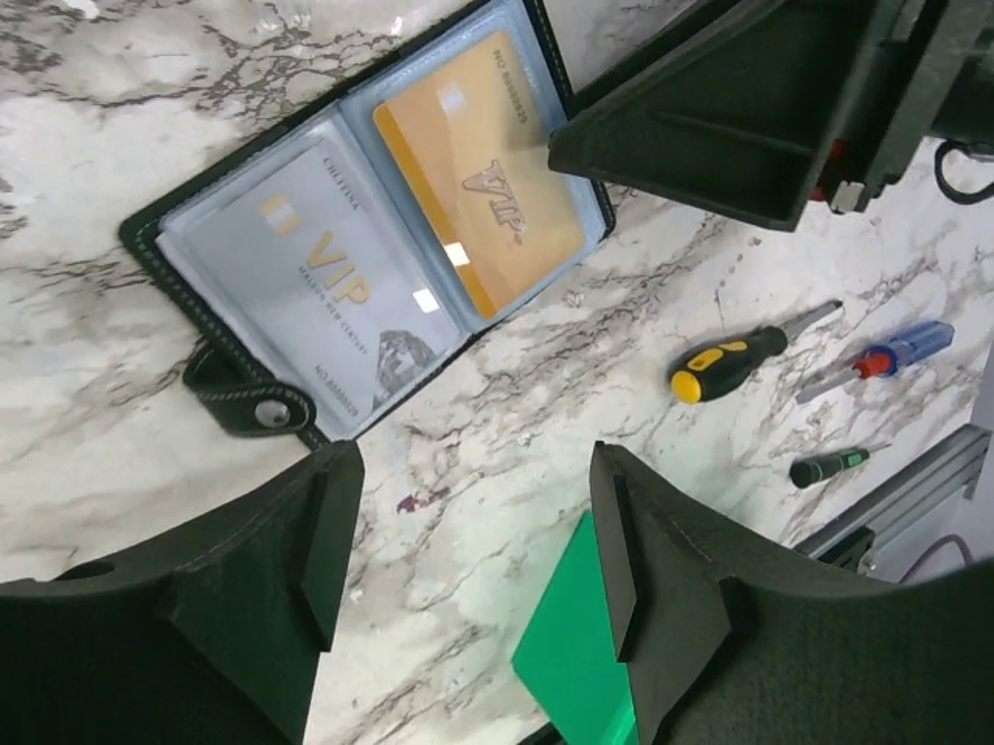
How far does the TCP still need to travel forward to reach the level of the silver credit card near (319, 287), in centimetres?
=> 7.5 centimetres
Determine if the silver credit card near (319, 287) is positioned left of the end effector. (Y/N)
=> Y
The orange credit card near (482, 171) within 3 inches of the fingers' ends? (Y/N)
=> N
